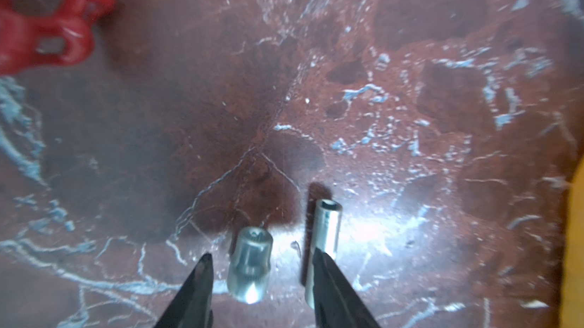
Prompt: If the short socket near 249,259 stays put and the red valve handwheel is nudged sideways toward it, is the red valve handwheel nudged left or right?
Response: right

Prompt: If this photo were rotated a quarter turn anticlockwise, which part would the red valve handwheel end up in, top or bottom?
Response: bottom

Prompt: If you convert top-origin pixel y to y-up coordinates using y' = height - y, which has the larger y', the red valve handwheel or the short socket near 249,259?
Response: the red valve handwheel

